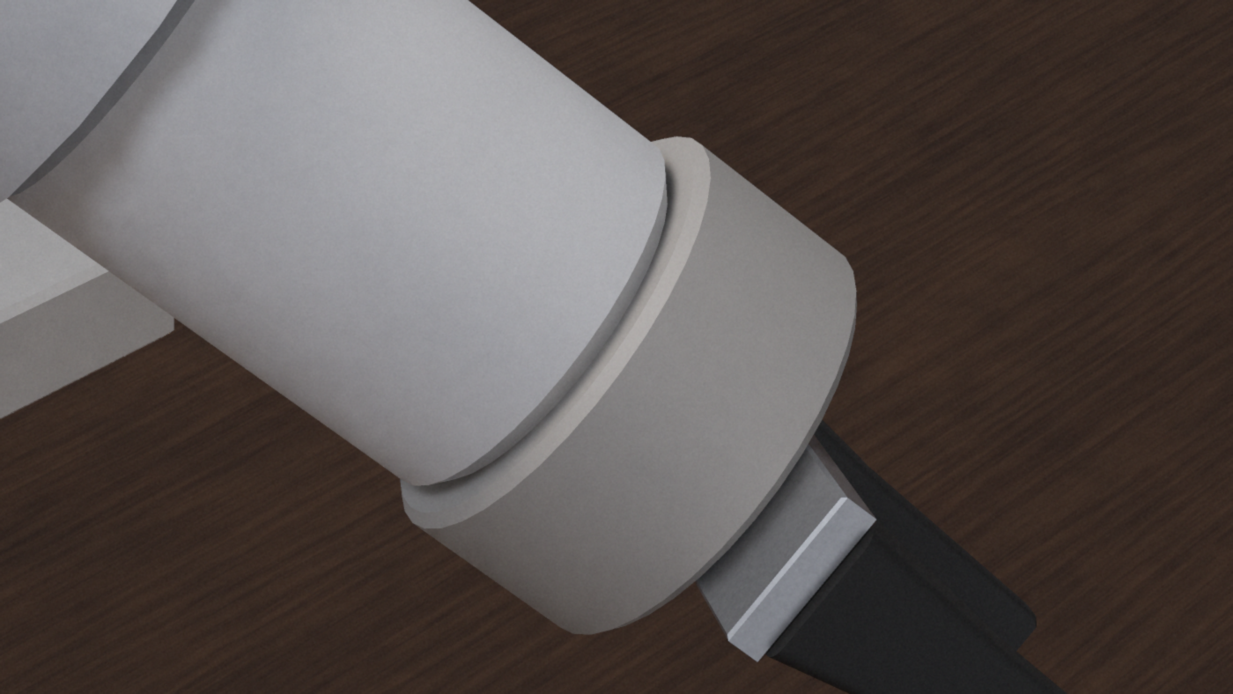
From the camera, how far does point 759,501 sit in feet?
1.540

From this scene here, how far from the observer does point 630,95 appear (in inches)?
103.79

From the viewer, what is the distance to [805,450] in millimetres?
472

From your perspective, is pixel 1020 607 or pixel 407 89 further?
pixel 1020 607

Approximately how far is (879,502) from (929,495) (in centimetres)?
167.5

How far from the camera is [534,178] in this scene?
0.460 meters

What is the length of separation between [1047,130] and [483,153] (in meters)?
2.201

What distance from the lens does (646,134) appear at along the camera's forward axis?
2586 mm

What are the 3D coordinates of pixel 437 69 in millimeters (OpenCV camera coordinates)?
(-23, -36, 457)

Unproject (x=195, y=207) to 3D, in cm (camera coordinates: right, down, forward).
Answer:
(-5.3, -1.8, 44.9)

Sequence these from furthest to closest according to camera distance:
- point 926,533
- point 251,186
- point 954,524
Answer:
point 954,524, point 926,533, point 251,186

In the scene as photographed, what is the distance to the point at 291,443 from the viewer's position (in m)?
2.213

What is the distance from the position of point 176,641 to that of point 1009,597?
4.990ft

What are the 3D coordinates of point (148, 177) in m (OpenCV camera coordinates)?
(-0.059, -0.021, 0.447)

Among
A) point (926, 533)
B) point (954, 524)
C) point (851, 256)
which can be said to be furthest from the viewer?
point (851, 256)

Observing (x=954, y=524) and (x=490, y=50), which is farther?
(x=954, y=524)

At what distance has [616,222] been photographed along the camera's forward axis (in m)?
0.466

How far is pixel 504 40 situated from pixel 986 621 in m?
0.134

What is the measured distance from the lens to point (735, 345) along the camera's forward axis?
1.532 ft

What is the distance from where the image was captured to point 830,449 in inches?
21.09

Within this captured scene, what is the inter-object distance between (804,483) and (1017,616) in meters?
0.095

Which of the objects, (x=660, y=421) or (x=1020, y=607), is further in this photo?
(x=1020, y=607)

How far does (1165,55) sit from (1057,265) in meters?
0.354
